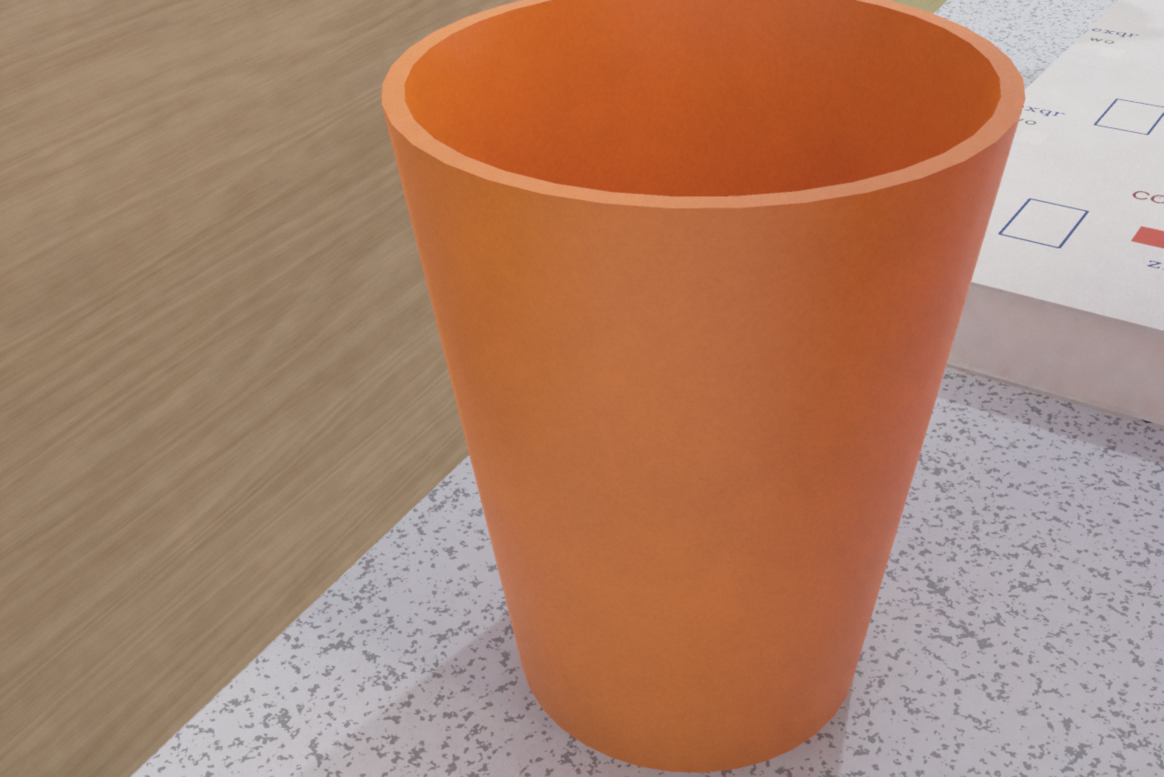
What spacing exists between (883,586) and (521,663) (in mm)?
70

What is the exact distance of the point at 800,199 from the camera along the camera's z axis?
0.474ft

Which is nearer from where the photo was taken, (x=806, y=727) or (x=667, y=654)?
(x=667, y=654)

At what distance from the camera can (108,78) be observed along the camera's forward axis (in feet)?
1.498

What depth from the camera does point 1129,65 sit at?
408 millimetres

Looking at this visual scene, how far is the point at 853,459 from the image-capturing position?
0.175 meters

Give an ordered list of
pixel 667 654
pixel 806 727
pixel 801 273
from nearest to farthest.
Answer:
1. pixel 801 273
2. pixel 667 654
3. pixel 806 727

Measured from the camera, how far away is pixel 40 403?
1.530 ft

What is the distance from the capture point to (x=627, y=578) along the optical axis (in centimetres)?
18.4

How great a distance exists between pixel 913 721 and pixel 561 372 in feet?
0.324

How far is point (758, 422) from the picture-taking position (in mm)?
164

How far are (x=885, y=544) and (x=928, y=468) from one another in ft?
0.276

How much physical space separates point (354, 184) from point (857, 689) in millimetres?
420

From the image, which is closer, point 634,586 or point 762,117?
point 634,586

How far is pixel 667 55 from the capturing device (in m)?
0.217

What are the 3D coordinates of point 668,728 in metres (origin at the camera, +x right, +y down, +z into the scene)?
(0.014, 0.053, 0.205)

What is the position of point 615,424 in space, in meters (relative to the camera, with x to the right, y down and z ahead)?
(0.004, 0.005, 0.166)
